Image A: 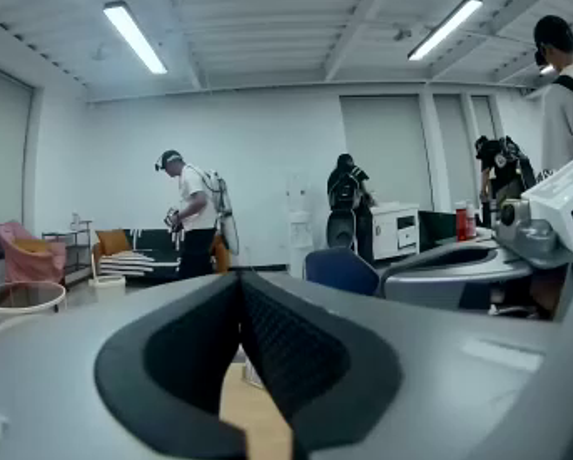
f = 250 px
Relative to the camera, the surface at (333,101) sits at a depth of 3.64 m.
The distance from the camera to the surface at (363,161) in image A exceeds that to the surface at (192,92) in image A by 0.72 m.
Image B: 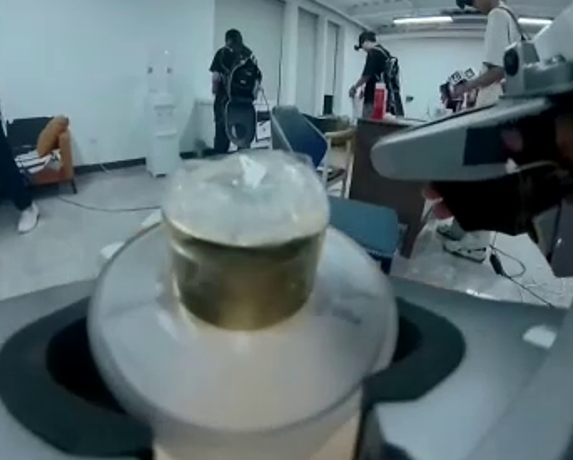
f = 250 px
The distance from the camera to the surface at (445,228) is 1.84 m.
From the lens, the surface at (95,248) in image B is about 1.26 m away.
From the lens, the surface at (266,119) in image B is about 3.32 m away.
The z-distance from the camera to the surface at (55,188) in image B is 1.74 m.
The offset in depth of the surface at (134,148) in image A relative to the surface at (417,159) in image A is -0.94 m.
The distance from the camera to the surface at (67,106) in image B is 1.74 m.
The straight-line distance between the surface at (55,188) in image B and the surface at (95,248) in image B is 1.20 m.
